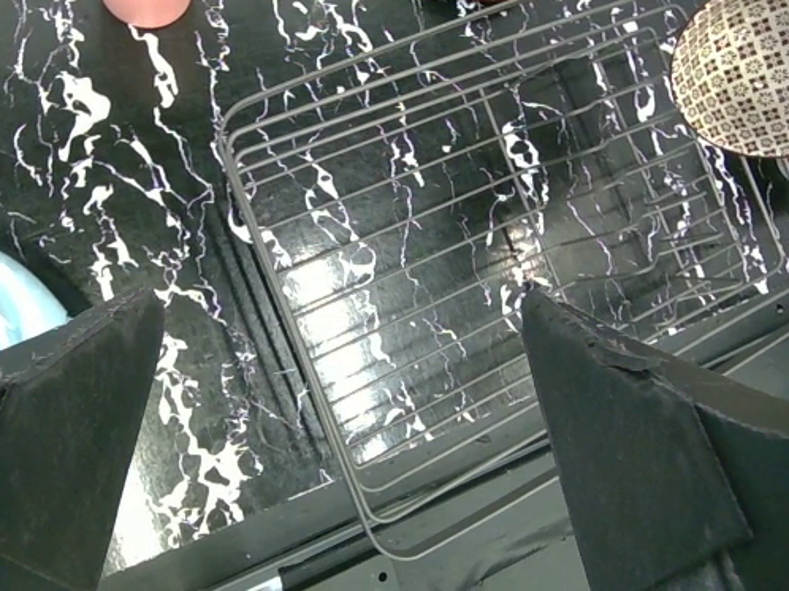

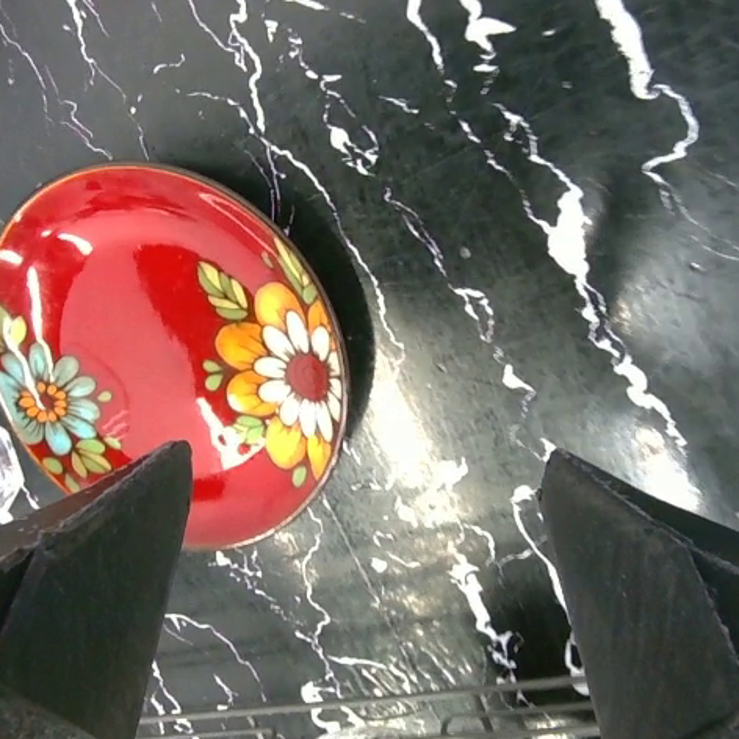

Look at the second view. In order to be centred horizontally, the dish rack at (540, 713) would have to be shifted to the left.
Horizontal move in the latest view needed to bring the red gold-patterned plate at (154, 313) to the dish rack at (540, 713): right.
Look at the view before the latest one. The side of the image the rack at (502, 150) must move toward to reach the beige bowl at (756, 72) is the right.
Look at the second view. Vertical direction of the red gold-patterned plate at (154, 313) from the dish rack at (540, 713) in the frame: up
